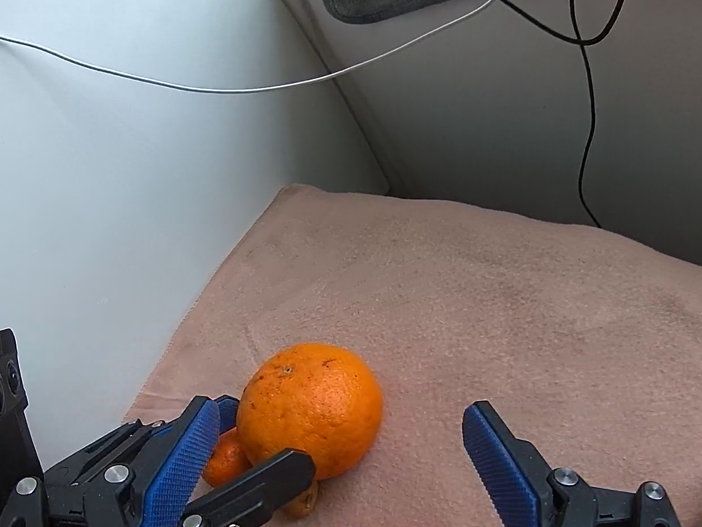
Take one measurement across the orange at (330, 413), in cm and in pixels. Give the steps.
Physical span ≈ 6.4 cm
Edge pixels: (243, 392), (380, 425)
Span in pixels = sqrt((380 - 243)^2 + (425 - 392)^2) = 141 px
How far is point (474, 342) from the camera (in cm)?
17.1
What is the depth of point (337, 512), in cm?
15.9
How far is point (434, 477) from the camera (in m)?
0.15
